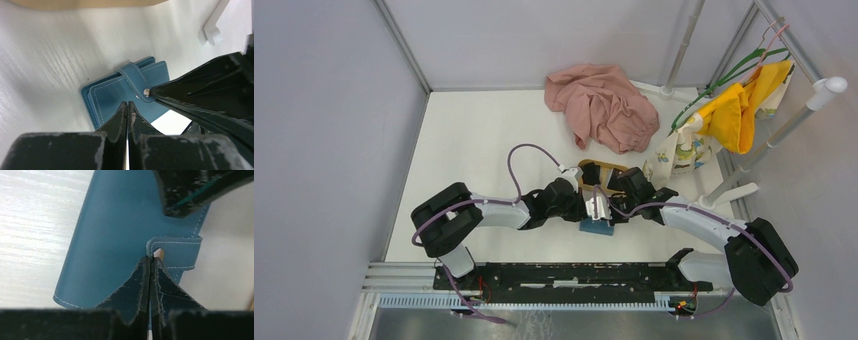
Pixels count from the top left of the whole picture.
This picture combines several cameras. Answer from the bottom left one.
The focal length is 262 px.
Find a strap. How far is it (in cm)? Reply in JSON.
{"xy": [178, 251], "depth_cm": 16.2}
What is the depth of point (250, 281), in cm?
20.0
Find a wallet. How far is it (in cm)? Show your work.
Pixel: (108, 225)
Edges: (79, 217), (196, 257)
Size in the image = sqrt((196 - 79)^2 + (257 - 217)^2) = 124 px
True size: about 7.7 cm
Depth = focal length * true size / size in the image = 262 * 7.7 / 124 = 16.3 cm
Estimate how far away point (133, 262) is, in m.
0.161
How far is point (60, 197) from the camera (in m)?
0.162
